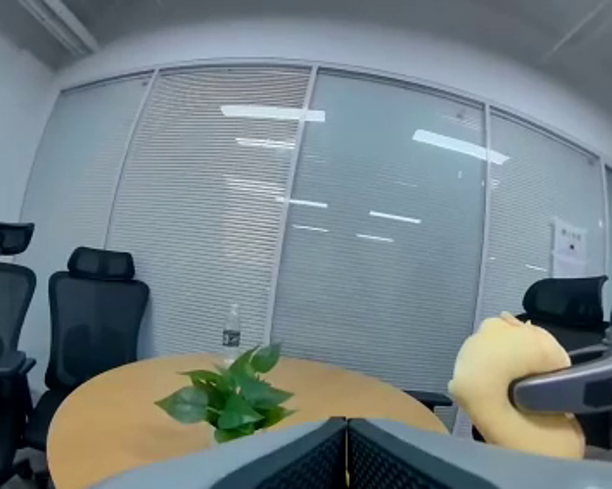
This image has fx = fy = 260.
**Can you tell how far the plant at pixel (x=230, y=389) is from the camera? Answer in a sentence.**
The estimated depth of the plant at pixel (x=230, y=389) from the camera is 0.38 metres.

**Can you tell how far the spot at (x=382, y=355) is from the camera? Answer in a sentence.**
The estimated depth of the spot at (x=382, y=355) from the camera is 1.23 metres.

**Can you tell how far the spot at (x=429, y=80) is from the camera? Answer in a sentence.**
The estimated depth of the spot at (x=429, y=80) from the camera is 1.51 metres.

**Can you tell how far the spot at (x=327, y=341) is from the camera? Answer in a sentence.**
The estimated depth of the spot at (x=327, y=341) from the camera is 1.28 metres.

**Can you tell how far the spot at (x=491, y=310) is from the camera? Answer in a sentence.**
The estimated depth of the spot at (x=491, y=310) from the camera is 1.21 metres.

**Can you tell how far the spot at (x=446, y=199) is from the camera? Answer in a sentence.**
The estimated depth of the spot at (x=446, y=199) from the camera is 1.36 metres.

**Looking at this photo, is the spot at (x=170, y=161) or the spot at (x=332, y=263) farther from where the picture was taken? Answer in a sentence.**
Of the spot at (x=170, y=161) and the spot at (x=332, y=263), the one with the larger depth is the spot at (x=170, y=161).

